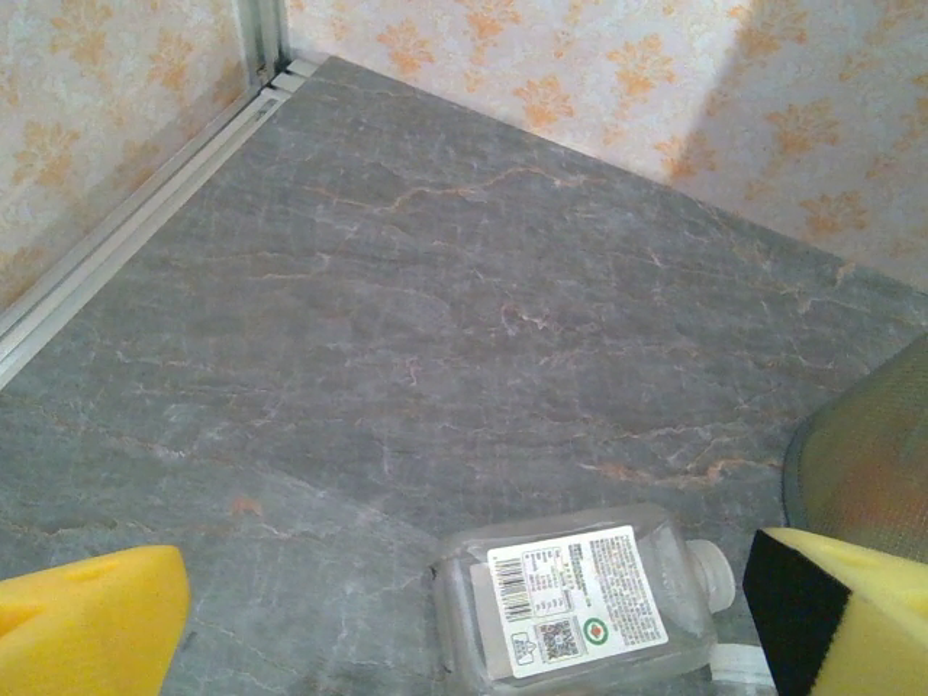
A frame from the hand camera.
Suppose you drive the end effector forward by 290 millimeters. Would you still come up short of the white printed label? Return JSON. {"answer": false}
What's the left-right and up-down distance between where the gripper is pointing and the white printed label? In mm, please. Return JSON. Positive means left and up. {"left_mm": -57, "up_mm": -171}
